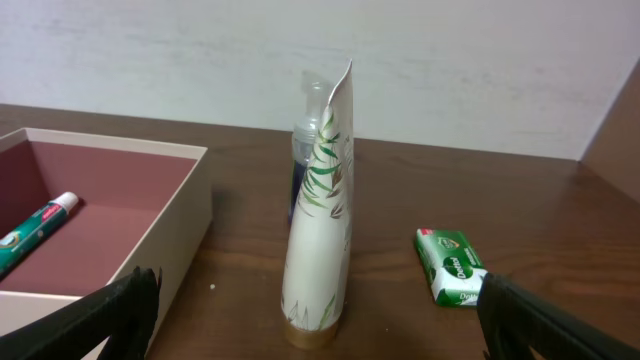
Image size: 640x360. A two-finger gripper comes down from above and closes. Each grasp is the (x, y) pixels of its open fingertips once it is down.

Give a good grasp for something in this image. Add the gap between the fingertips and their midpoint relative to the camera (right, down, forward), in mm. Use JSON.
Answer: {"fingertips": [[410, 268], [484, 277]], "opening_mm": 78, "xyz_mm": [136, 98, 336]}

